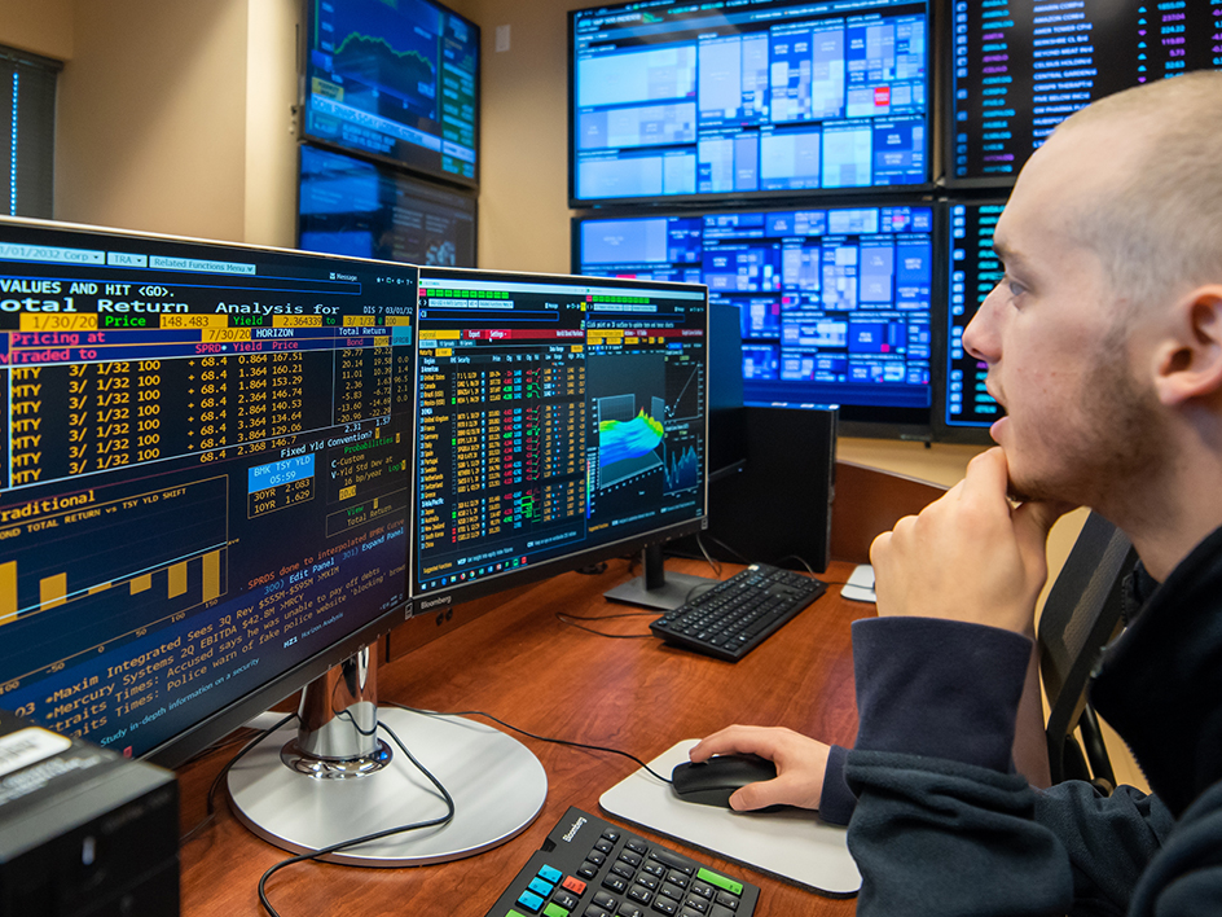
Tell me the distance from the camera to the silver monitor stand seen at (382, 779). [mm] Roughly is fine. 1247
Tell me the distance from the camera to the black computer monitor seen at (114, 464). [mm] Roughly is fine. 945
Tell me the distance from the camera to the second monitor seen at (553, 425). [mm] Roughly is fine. 1580
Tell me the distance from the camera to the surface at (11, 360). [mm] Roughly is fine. 868
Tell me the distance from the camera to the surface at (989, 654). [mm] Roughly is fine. 990
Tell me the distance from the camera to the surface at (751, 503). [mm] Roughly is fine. 2291
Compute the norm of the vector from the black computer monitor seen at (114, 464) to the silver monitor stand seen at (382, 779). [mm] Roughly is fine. 466
